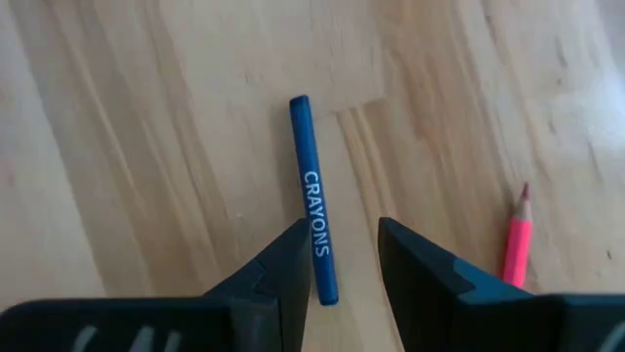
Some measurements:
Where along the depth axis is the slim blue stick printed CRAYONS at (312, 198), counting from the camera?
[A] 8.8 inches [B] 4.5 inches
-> B
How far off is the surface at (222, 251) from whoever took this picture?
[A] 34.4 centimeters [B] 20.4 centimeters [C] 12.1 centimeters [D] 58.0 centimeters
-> C
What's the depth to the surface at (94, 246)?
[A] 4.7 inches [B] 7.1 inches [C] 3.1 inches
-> A
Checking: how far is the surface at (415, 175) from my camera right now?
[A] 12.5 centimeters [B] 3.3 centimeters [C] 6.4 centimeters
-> A
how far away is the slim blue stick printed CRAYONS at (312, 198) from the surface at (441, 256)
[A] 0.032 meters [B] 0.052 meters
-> B
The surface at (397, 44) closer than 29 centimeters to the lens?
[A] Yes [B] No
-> A
